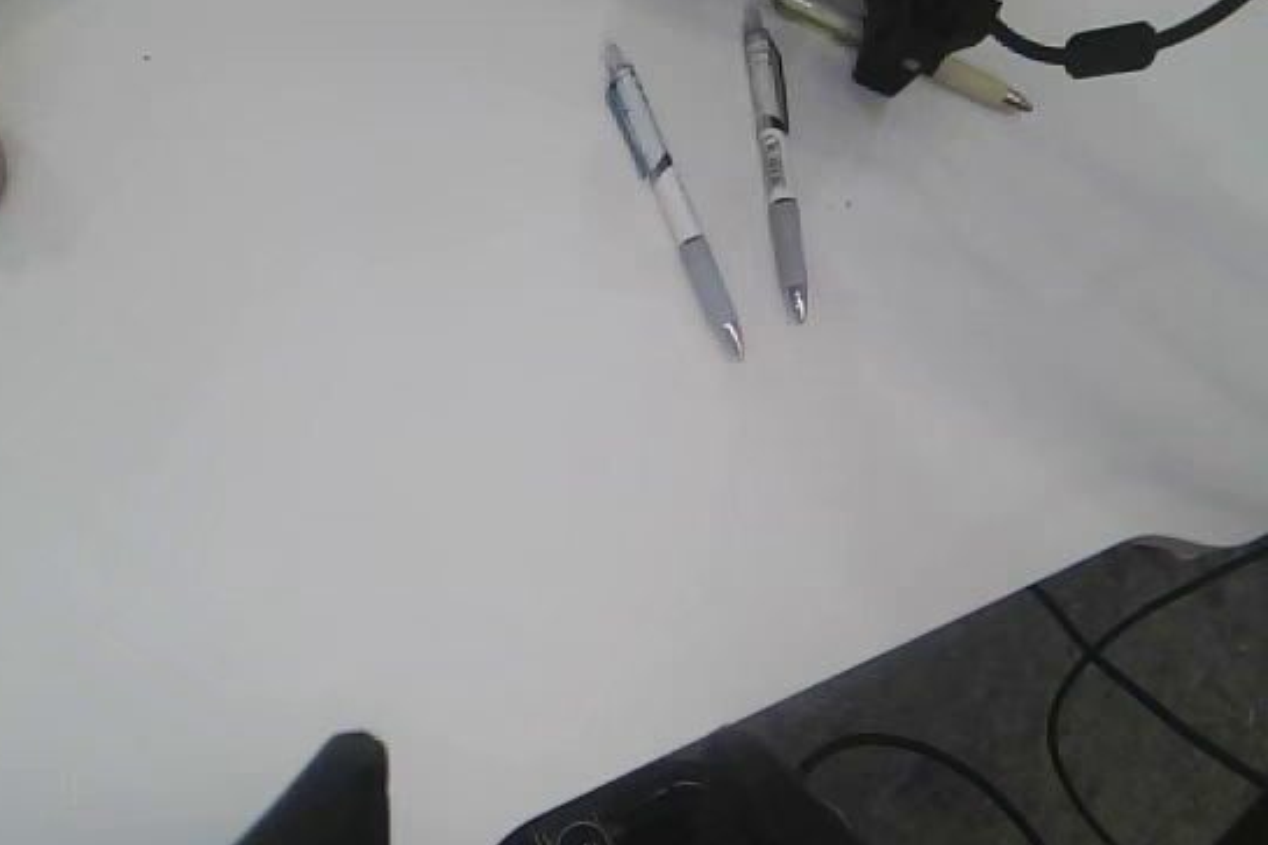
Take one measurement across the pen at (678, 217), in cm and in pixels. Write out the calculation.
Physical size ≈ 14.7 cm
Endpoints: (605, 51), (741, 358)
Apparent size = √((741 - 605)² + (358 - 51)²) = 336 px
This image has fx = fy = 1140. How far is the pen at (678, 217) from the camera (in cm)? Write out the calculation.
Distance = focal length · physical size / apparent size = 1140 · 14.7 / 336 = 49.9 cm
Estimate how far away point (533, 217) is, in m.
0.471
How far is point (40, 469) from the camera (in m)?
0.405
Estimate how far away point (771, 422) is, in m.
0.472
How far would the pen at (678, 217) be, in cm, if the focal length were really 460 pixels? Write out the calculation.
Distance = focal length · physical size / apparent size = 460 · 14.7 / 336 = 20.1 cm
